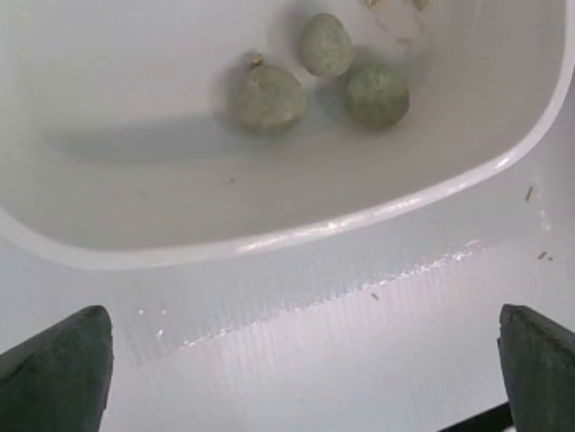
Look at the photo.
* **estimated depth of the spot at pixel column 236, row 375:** 36.3 centimetres.
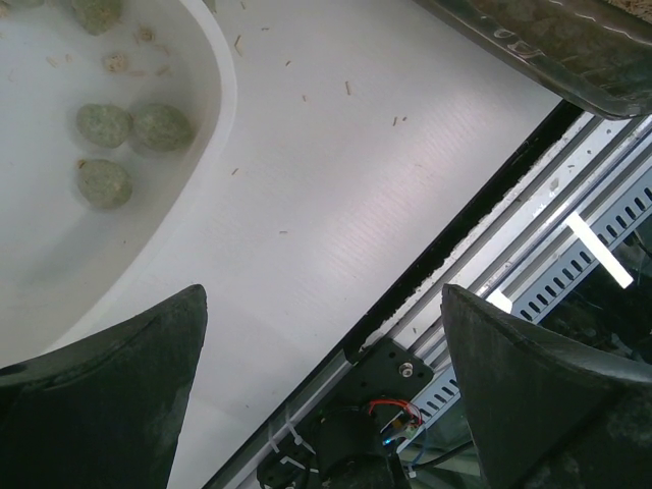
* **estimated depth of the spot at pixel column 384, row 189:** 32.2 centimetres.
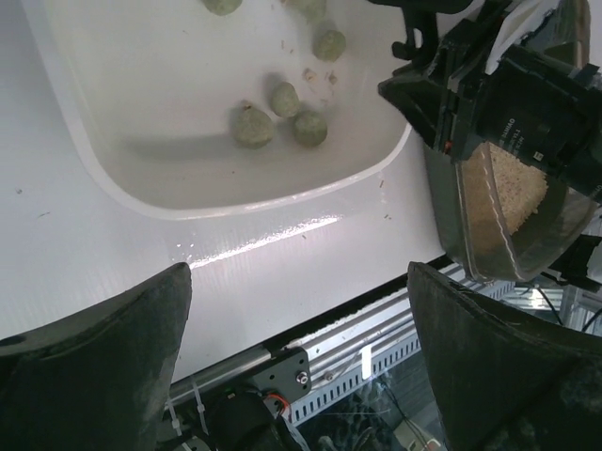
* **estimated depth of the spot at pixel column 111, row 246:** 30.0 centimetres.
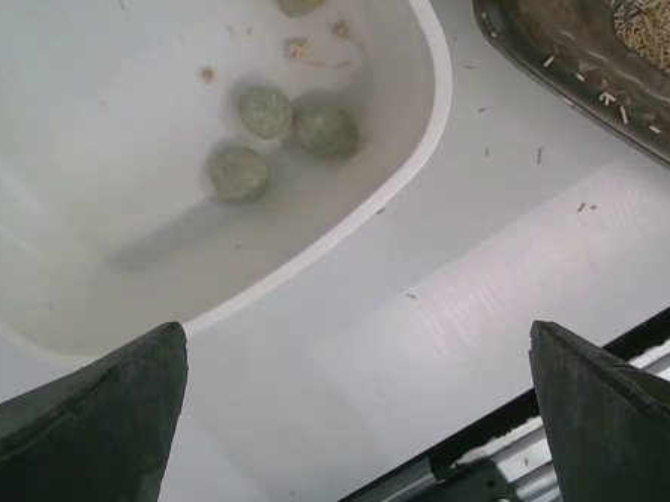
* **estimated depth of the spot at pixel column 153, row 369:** 12.8 centimetres.
